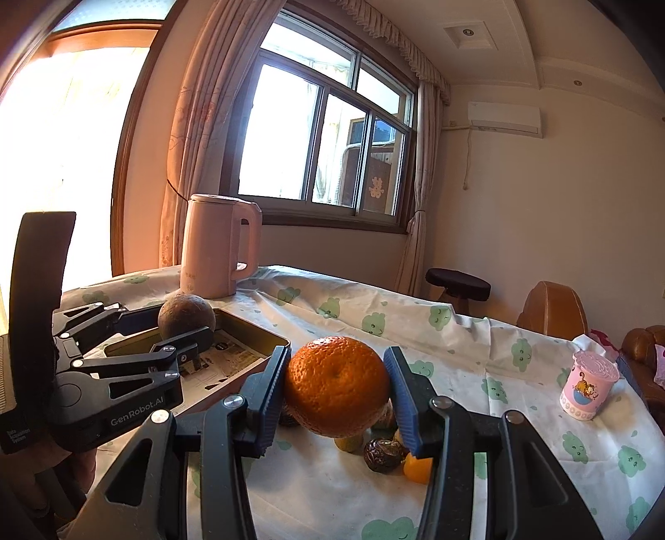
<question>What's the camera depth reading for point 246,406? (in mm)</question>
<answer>73 millimetres.</answer>
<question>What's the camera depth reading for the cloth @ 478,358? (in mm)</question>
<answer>375 millimetres.</answer>
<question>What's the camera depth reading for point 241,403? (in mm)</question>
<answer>72 millimetres.</answer>
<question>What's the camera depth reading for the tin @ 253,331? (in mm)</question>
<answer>338 millimetres.</answer>
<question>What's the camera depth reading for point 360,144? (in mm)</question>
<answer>1827 millimetres.</answer>
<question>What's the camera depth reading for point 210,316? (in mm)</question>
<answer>182 millimetres.</answer>
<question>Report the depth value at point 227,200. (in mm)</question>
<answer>464 millimetres.</answer>
